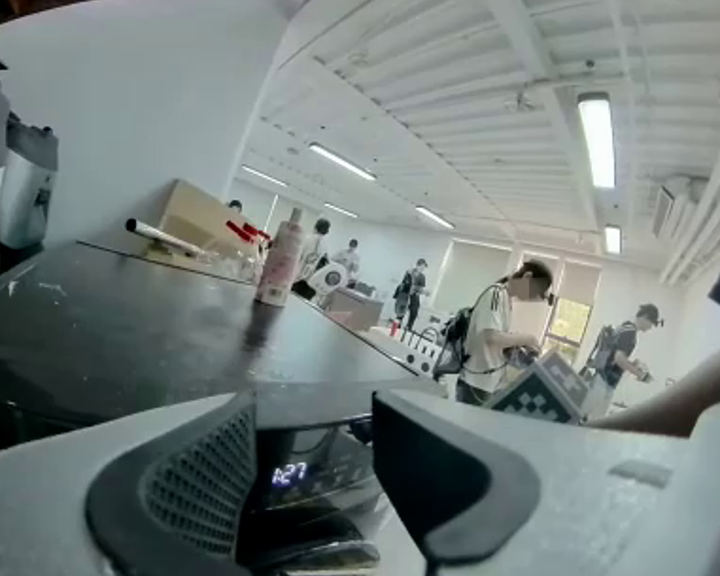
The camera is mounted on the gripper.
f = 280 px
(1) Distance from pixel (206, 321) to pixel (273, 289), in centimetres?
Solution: My estimate is 22.4 centimetres.
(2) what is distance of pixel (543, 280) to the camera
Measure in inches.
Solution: About 65.5 inches.
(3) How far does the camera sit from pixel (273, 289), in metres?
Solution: Its depth is about 0.584 metres.
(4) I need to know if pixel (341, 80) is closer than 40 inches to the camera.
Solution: no
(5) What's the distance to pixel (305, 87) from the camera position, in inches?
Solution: It's roughly 103.3 inches from the lens.
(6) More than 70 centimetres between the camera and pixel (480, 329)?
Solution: yes
